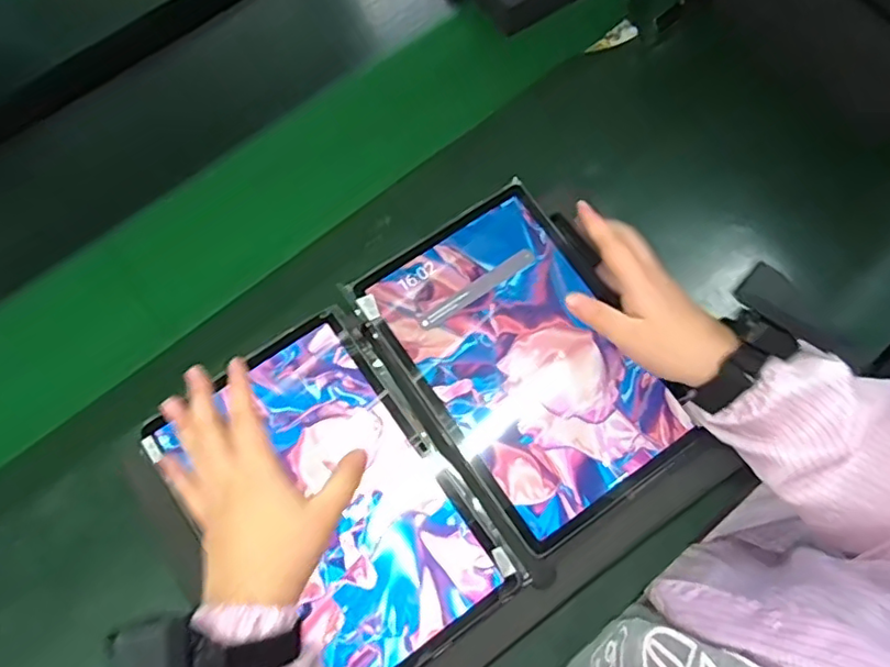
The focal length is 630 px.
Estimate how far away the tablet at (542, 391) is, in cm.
49.0
